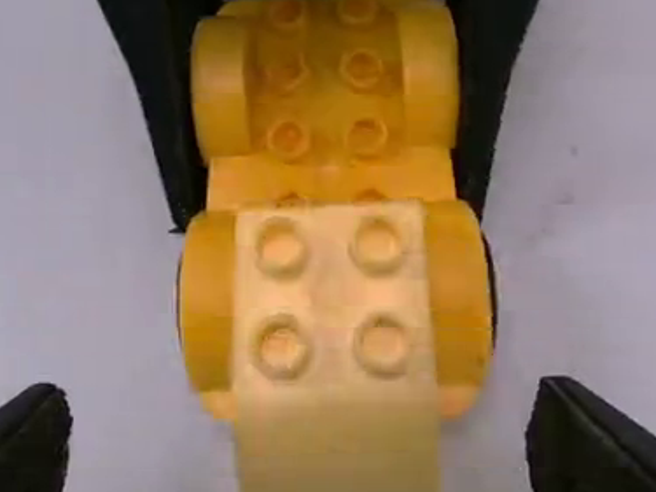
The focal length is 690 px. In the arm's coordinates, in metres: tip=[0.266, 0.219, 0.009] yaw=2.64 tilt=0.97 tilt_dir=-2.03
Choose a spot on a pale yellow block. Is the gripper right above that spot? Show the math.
Pale yellow block: at (334, 382)
Spot straight below the gripper: (310, 434)
Gap right in the picture ≈ 0.004 m
Gap up in the picture ≈ 0.008 m
Picture right, in the arm's axes = (cos(yaw), sin(yaw)) = (cos(2.64), sin(2.64)) = (-0.877, 0.481)
Picture up, in the arm's axes = (-sin(yaw), cos(yaw)) = (-0.481, -0.877)
Move = gap right · picture right + gap up · picture up = 0.004 · (-0.877, 0.481) + 0.008 · (-0.481, -0.877) = (-0.007, -0.005) m
Target = tip + move = (0.266, 0.219) + (-0.007, -0.005) = (0.259, 0.214) m
Length of the move = √((-0.007)² + (-0.005)²) = 0.009 m
Lined up (within 0.02 m)? 0.009 < 0.02, so yes
